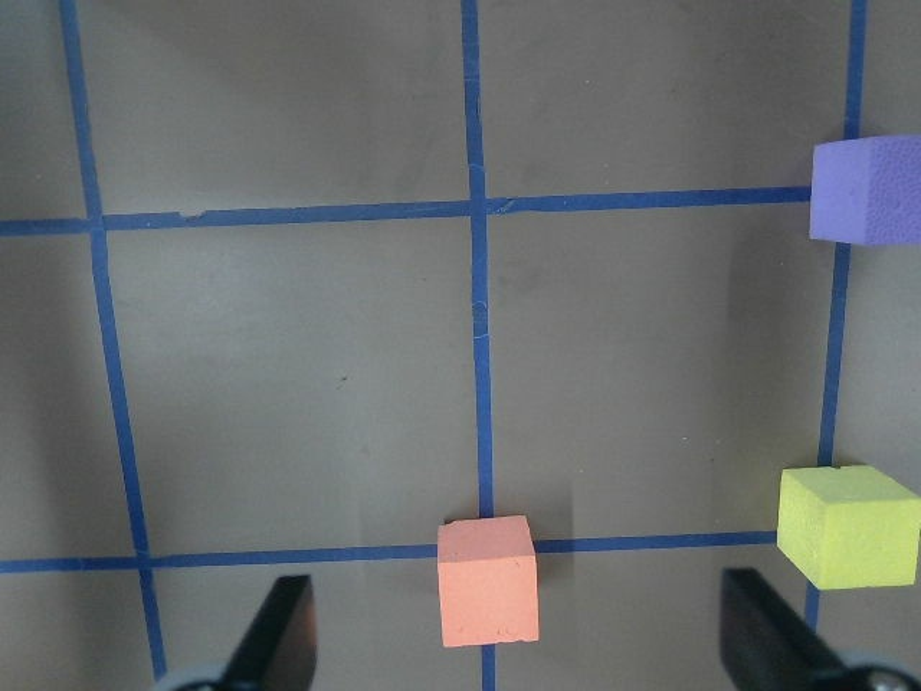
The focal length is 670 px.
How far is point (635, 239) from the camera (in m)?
0.433
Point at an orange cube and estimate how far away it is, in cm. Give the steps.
Location: (487, 562)
Edges: (483, 518), (492, 643)
Apparent size = √((492 - 483)² + (643 - 518)²) = 125 px
True size ≈ 8.0 cm
Depth = focal length × true size / apparent size = 670 × 8.0 / 125 = 42.9 cm
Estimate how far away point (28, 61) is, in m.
0.406
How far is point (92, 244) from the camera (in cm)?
42.9
